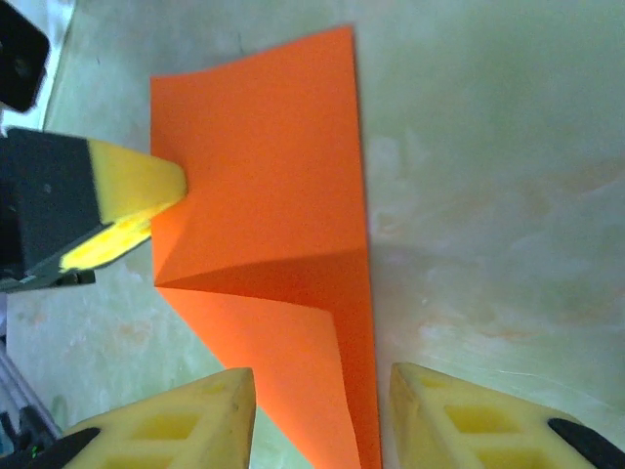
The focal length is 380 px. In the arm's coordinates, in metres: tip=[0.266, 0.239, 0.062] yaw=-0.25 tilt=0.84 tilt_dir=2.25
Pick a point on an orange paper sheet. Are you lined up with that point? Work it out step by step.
Orange paper sheet: at (261, 264)
Where the gripper would land, going straight down: (424, 340)
Gap right in the picture ≈ -0.067 m
Gap up in the picture ≈ 0.026 m
Picture right, in the arm's axes = (cos(yaw), sin(yaw)) = (cos(-0.25), sin(-0.25)) = (0.969, -0.247)
Picture up, in the arm's axes = (-sin(yaw), cos(yaw)) = (0.247, 0.969)
Move = gap right × picture right + gap up × picture up = -0.067 × (0.969, -0.247) + 0.026 × (0.247, 0.969) = (-0.059, 0.042) m
Target = tip + move = (0.266, 0.239) + (-0.059, 0.042) = (0.207, 0.281) m
Distance to move = √((-0.059)² + 0.042²) = 0.072 m
Lined up (within 0.02 m)? 0.072 ≥ 0.02, so no
